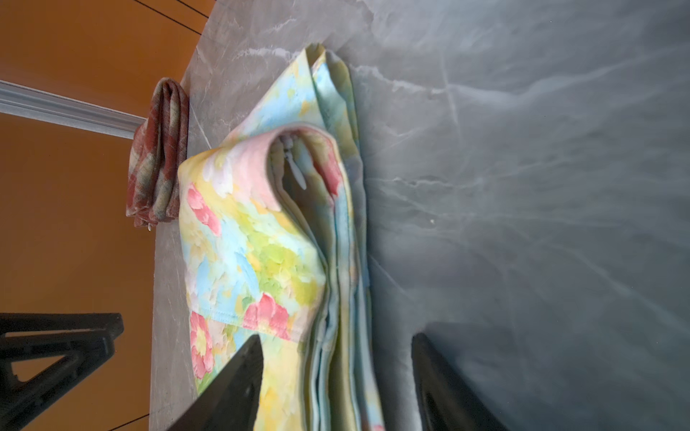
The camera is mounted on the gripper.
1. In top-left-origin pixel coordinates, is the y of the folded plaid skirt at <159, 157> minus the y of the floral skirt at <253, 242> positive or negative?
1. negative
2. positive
1
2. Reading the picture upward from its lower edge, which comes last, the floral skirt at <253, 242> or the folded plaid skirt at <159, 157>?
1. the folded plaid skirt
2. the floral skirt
1
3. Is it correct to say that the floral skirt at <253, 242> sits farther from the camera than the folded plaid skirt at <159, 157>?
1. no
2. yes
1
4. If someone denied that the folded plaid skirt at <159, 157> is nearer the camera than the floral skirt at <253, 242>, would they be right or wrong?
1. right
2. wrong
1
